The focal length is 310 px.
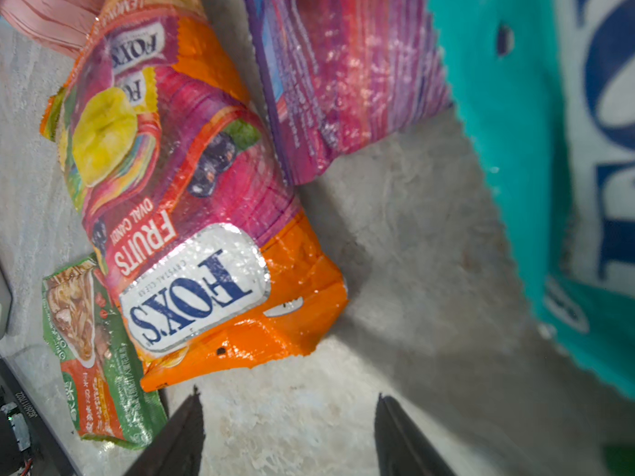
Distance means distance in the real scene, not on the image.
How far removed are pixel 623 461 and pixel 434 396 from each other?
42 millimetres

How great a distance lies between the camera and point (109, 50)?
0.368ft

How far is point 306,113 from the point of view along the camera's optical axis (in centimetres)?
9.2

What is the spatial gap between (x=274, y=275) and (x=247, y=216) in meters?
0.021

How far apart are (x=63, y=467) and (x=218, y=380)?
0.265 metres

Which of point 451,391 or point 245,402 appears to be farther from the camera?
point 245,402

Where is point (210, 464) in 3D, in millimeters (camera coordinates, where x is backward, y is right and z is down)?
(-164, -59, 117)

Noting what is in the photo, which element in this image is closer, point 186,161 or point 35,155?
point 186,161

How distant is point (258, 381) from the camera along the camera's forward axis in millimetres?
140

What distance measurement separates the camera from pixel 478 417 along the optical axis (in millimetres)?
97

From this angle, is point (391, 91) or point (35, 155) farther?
point (35, 155)

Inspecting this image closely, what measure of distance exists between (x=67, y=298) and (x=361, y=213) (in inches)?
9.16

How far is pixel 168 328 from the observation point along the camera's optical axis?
13.3cm

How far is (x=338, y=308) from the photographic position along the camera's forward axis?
10.7 cm

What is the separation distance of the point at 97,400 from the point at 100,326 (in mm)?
59

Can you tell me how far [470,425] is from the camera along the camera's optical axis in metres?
0.099

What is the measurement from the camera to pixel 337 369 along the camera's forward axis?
0.119 meters

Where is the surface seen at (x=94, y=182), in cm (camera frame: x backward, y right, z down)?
(-12.8, -9.9, -2.3)

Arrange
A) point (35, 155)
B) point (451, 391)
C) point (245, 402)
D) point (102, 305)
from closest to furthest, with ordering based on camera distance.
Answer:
point (451, 391) → point (245, 402) → point (102, 305) → point (35, 155)

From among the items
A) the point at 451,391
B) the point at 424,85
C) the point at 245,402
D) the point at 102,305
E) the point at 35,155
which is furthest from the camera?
the point at 35,155

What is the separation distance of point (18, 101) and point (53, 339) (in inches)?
7.50

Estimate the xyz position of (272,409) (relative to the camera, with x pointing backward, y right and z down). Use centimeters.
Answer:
(-13.8, -2.1, 7.2)

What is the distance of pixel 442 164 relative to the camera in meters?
0.094
